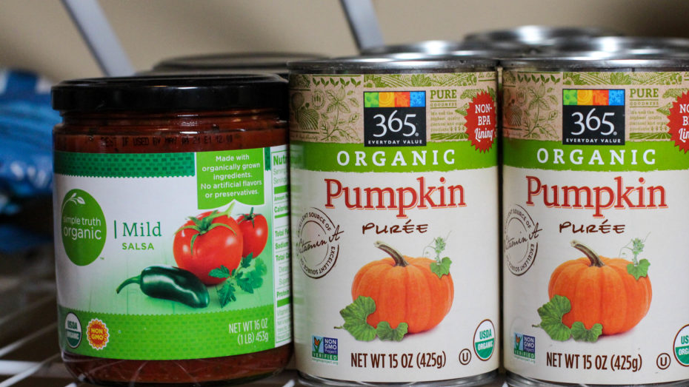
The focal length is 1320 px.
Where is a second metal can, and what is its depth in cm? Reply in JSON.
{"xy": [608, 224], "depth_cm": 43.7}
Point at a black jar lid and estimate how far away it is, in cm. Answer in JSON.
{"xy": [172, 94], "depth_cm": 43.8}
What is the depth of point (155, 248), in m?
0.443
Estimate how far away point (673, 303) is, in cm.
44.3
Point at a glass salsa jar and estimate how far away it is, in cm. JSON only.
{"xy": [172, 229], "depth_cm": 44.2}
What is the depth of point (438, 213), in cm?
44.4
